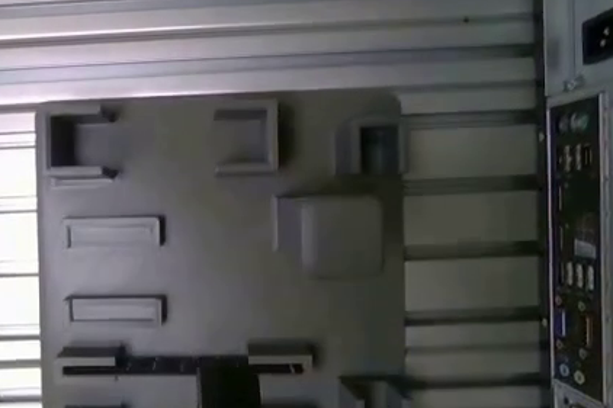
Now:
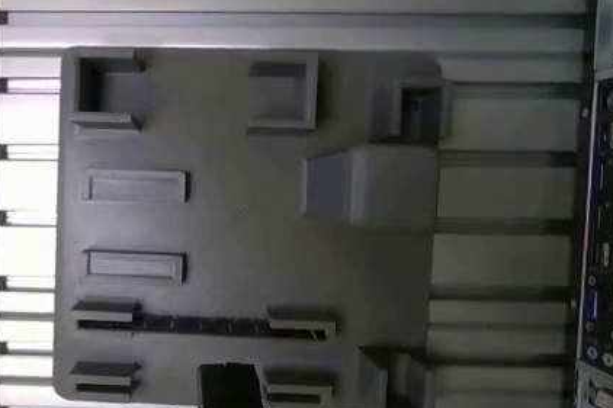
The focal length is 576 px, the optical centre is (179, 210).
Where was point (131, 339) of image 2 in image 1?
[115, 382]
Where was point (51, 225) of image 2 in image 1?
[34, 274]
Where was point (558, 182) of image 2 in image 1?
[521, 205]
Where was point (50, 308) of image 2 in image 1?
[37, 355]
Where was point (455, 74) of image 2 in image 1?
[414, 107]
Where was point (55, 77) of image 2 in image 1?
[30, 131]
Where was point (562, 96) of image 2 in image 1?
[519, 122]
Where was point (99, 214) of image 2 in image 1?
[79, 261]
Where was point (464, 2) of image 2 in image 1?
[417, 37]
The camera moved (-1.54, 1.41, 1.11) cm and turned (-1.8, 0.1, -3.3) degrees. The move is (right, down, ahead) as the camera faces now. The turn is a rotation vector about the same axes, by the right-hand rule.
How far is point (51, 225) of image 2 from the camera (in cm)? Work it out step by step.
Match in image 1: (34, 274)
Lens distortion: small
With the camera's turn undone = (34, 274) rotated by (1.8, -0.1, 3.3) degrees = (30, 247)
Disparity in y = 247 - 225 = 22 px
Pixels from centre = 247 - 210 = 37 px
Depth = (focal length × move down - pixels from centre × move ahead) / disparity = (576 × 1.41 - 37 × 1.11) / 22 = (812.16 - 41.07) / 22 = 771.09 / 22 = 35.0 cm
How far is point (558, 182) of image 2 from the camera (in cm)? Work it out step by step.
Match in image 1: (521, 205)
Lens distortion: small
With the camera's turn undone = (521, 205) rotated by (1.8, -0.1, 3.3) degrees = (520, 207)
Disparity in x = 520 - 558 = -38 px
Pixels from centre = 520 - 179 = 341 px
Depth = (focal length × move right - pixels from centre × move ahead) / disparity = (576 × (-1.54) - 341 × 1.11) / (-38) = (-887.04 - 378.51) / (-38) = -1265.55 / (-38) = 33.3 cm
